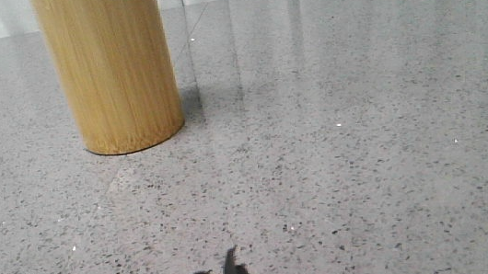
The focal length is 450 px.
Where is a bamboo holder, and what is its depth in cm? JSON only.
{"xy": [99, 17], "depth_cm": 27.4}
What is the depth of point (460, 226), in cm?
20.2
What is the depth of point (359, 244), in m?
0.205
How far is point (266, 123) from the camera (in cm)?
32.5
